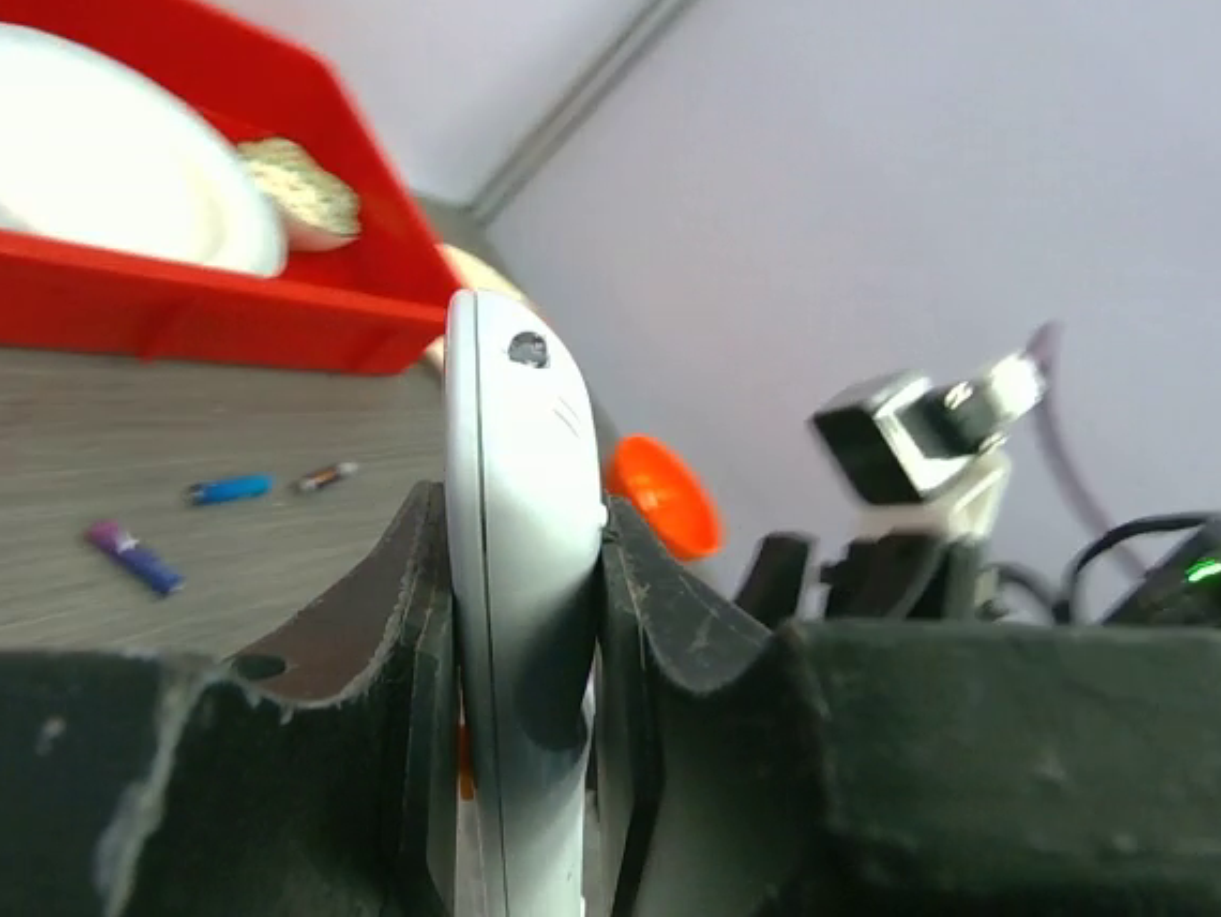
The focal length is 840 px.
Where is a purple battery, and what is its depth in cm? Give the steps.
Location: (106, 536)
Edges: (94, 525), (177, 588)
Size in pixels = √((177 - 94)² + (588 - 525)²) = 104 px
Physical size ≈ 4.4 cm
Depth = focal length · physical size / size in pixels = 840 · 4.4 / 104 = 35.5 cm
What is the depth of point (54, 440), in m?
0.37
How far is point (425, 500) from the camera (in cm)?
13.6
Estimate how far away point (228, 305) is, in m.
0.41
